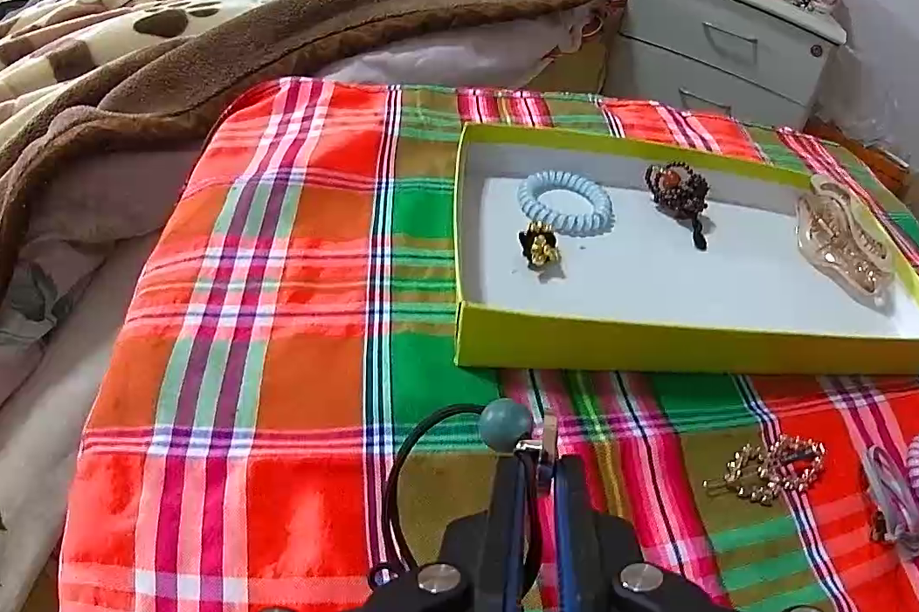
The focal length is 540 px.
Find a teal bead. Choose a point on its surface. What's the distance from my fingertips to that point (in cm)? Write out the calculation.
Where the fingertips would meet: at (535, 472), depth ≈ 13.1 cm
Teal bead: at (506, 422), depth ≈ 13.2 cm
Forward = object depth - fingertip depth = 13.2 - 13.1 = 0.1 cm
Right of the fingertips ≈ -0.7 cm
Down from the fingertips ≈ -1.3 cm
Straight-line distance = √(forward² + right² + down²) = √(0.1² + (-0.7)² + (-1.3)²) = 1.5 cm
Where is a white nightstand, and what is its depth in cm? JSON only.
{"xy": [728, 38], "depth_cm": 80.8}
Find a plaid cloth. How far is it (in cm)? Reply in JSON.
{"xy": [255, 395], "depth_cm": 18.4}
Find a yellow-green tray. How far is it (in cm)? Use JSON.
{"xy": [683, 348], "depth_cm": 21.7}
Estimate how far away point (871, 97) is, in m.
0.97
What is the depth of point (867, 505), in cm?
20.1
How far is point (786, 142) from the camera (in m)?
0.45
